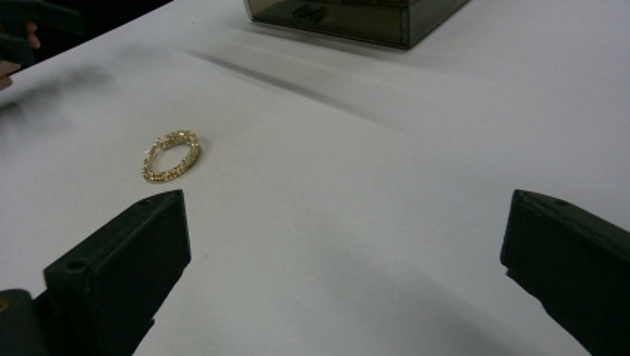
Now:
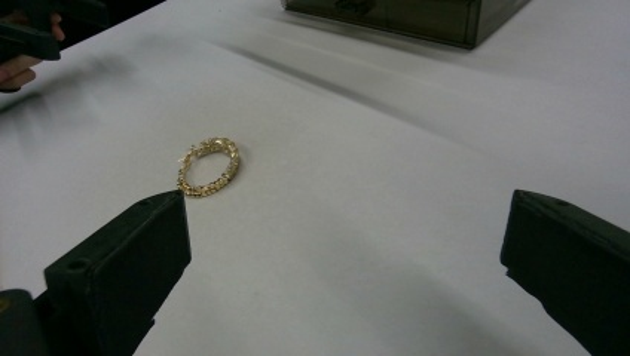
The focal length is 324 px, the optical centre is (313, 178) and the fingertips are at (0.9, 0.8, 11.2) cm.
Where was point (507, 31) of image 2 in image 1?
[439, 34]
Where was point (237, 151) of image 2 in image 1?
[197, 141]
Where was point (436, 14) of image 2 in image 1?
[375, 19]
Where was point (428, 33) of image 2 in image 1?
[371, 37]
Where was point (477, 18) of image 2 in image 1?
[408, 22]
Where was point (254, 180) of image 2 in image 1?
[213, 166]
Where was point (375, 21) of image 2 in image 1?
[327, 28]
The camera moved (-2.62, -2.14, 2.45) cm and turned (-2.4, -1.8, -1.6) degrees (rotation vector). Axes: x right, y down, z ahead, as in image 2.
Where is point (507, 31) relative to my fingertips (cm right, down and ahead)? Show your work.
Same point in image 1: (439, 34)
Lens distortion: small
With the camera's turn undone = (439, 34) rotated by (2.4, 1.8, 1.6) degrees = (458, 19)
Shift in x = 458 - 507 = -49 px
Pixels from centre = 458 - 313 = 145 px
Depth = (focal length * move right - pixels from centre * move ahead) / shift = (324 * (-2.62) - 145 * 2.45) / (-49) = (-848.88 - 355.25) / (-49) = -1204.13 / (-49) = 24.6 cm
Right of the camera: about 14.9 cm
Down from the camera: about -11.3 cm
From the fingertips = (right, down, depth) - fingertips = (14.9, -11.3, 24.6) - (0.9, 0.8, 11.2) = (14.0, -12.1, 13.4) cm
If I closed now, would that point be between the fingertips? no
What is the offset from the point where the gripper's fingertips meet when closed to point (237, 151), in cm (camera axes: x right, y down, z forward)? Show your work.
Same point in image 1: (197, 141)
Lens distortion: small
With the camera's turn undone = (197, 141) rotated by (2.4, 1.8, 1.6) degrees = (209, 125)
Shift in x = 209 - 237 = -28 px
Pixels from centre = 209 - 313 = -104 px
Depth = (focal length * move right - pixels from centre * move ahead) / shift = (324 * (-2.62) - (-104) * 2.45) / (-28) = (-848.88 - (-254.8)) / (-28) = -594.08 / (-28) = 21.2 cm
Right of the camera = (x - centre x) * depth / focal length = (237 - 313) * 21.2 / 324 = -5.0 cm
Down from the camera = (y - centre y) * depth / focal length = (151 - 178) * 21.2 / 324 = -1.8 cm
From the fingertips = (right, down, depth) - fingertips = (-5.0, -1.8, 21.2) - (0.9, 0.8, 11.2) = (-5.9, -2.6, 10.0) cm
If I closed now, would that point be between the fingertips? no
